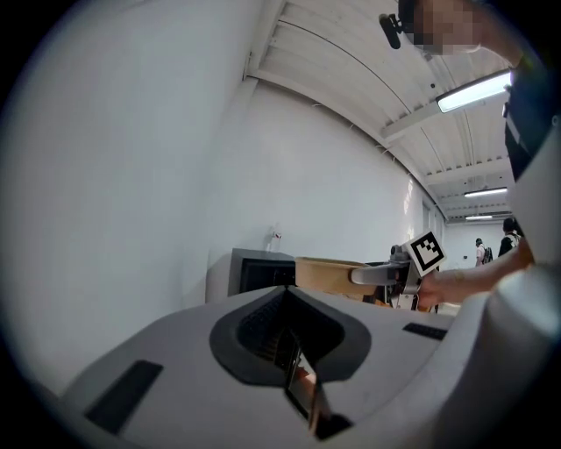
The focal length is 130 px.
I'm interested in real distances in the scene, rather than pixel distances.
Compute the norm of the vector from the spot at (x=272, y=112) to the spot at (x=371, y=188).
147.5cm
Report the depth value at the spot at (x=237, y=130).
95.0cm
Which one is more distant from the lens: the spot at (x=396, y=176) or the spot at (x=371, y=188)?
The spot at (x=396, y=176)
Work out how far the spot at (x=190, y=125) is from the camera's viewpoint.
44.4cm
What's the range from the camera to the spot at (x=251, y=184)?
98.5cm
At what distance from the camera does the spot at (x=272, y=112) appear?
107.7cm
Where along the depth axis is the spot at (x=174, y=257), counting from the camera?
58.0cm
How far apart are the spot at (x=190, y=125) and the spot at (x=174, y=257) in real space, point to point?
66.0cm
